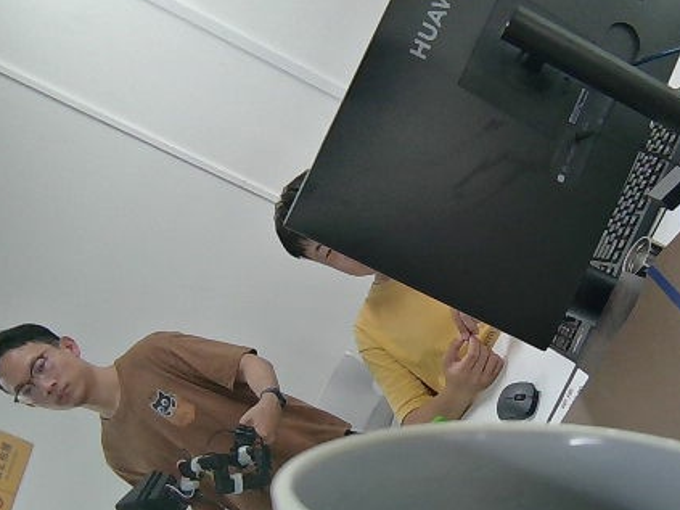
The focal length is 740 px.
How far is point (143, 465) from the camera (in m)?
2.100
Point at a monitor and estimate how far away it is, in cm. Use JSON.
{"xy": [470, 168], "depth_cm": 78.4}
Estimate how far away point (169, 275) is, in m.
2.689
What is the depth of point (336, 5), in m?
2.416
